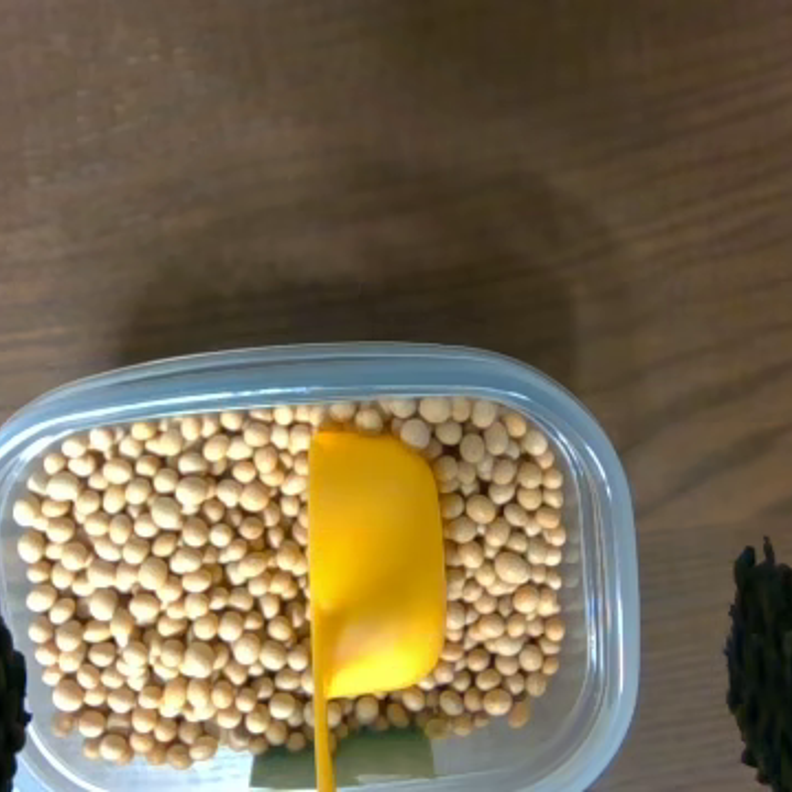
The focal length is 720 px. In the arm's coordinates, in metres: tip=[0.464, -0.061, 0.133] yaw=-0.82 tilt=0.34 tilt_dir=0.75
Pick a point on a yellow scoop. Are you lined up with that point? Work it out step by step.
Yellow scoop: at (375, 515)
Spot straight below the gripper: (352, 518)
Error right in the image ≈ 0.006 m
Error up in the image ≈ 0.000 m
Image right, in the arm's axes = (cos(yaw), sin(yaw)) = (cos(-0.82), sin(-0.82)) = (0.682, -0.731)
Image up, in the arm's axes = (-sin(yaw), cos(yaw)) = (0.731, 0.682)
Move = error right × image right + error up × image up = 0.006 × (0.682, -0.731) + 0.000 × (0.731, 0.682) = (0.004, -0.004) m
New position = tip + move = (0.464, -0.061) + (0.004, -0.004) = (0.468, -0.065) m
Distance to move = √(0.004² + (-0.004)²) = 0.006 m
Lined up (within 0.02 m)? 0.006 < 0.02, so yes
